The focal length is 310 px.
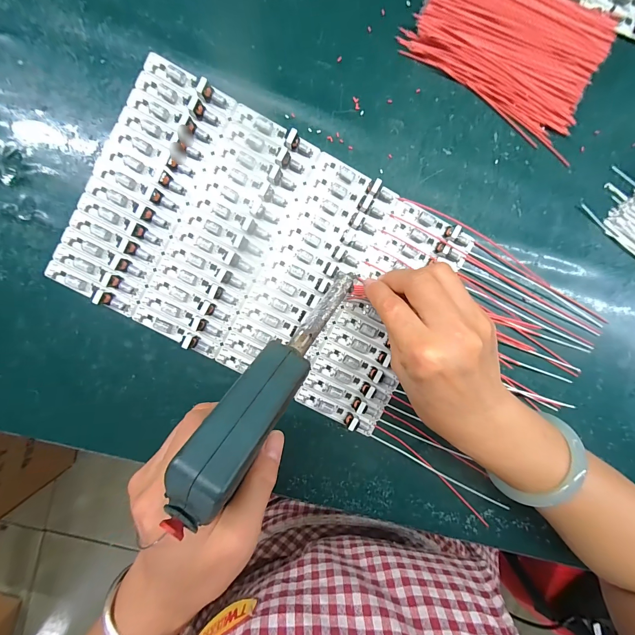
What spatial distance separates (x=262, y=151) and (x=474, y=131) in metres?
0.176

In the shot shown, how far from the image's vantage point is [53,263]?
0.252m

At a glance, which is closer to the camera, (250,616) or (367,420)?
(250,616)

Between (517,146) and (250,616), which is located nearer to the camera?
(250,616)

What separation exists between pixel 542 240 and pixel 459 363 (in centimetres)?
17.3

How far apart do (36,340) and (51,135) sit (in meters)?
0.162

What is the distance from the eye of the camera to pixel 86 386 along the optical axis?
0.856ft

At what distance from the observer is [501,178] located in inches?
10.50

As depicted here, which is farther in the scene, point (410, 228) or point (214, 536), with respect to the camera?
point (410, 228)

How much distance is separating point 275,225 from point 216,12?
0.166 m

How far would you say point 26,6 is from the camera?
23.4 centimetres

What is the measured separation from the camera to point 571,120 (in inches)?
10.31

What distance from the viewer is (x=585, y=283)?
280mm

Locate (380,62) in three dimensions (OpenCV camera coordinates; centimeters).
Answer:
(5.0, -20.3, 25.0)

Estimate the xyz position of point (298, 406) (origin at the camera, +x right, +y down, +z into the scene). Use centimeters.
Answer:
(-1.6, 7.7, 27.2)

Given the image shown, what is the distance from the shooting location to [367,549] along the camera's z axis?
0.754 feet

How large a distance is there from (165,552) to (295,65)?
0.340m

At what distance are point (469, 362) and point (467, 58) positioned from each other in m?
0.241

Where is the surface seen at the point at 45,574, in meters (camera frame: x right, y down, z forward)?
(-0.926, 0.873, 1.070)

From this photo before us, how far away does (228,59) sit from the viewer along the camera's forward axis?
0.802 feet

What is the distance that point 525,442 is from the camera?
21.0 cm
